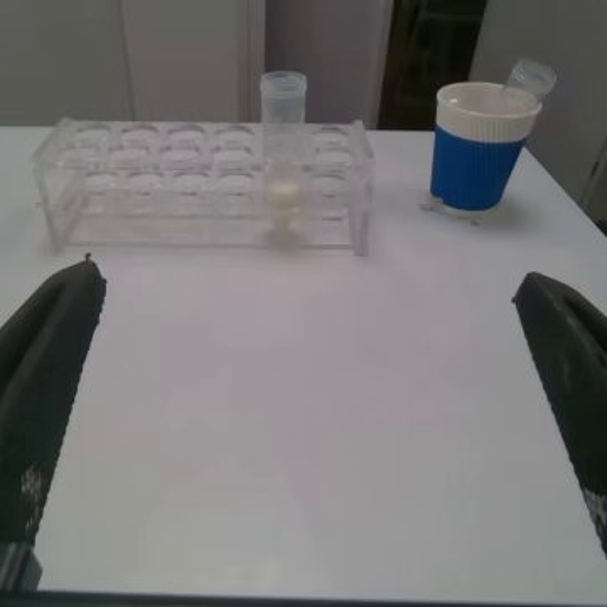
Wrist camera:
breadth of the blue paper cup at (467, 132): 6.3 centimeters
